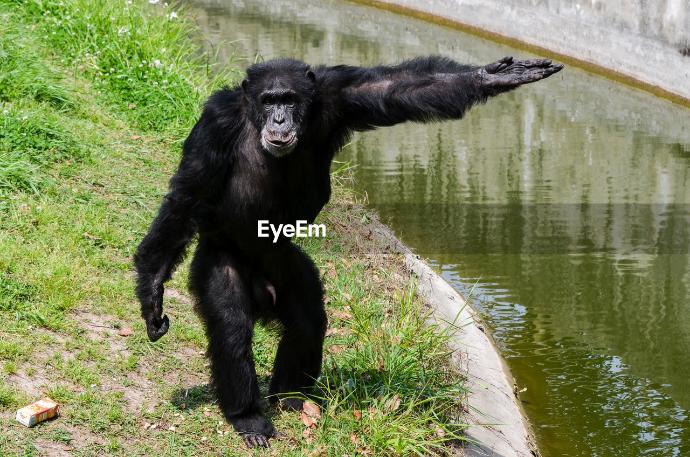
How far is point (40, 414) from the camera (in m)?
4.496
